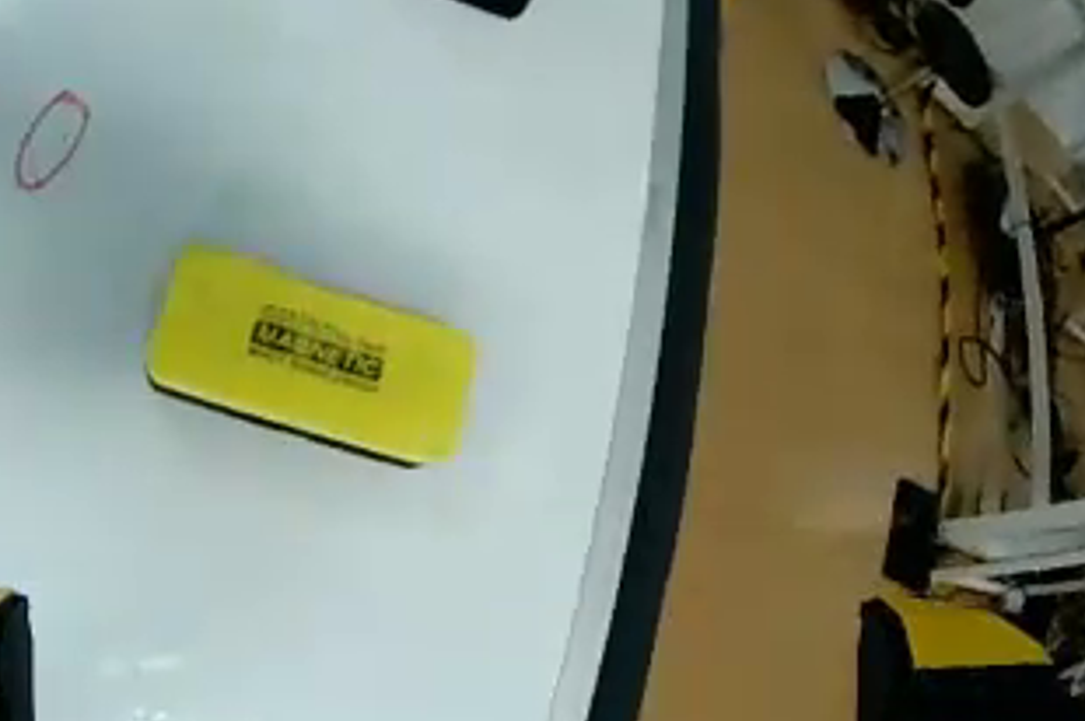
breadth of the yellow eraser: 4.9 cm
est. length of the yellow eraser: 10.8 cm
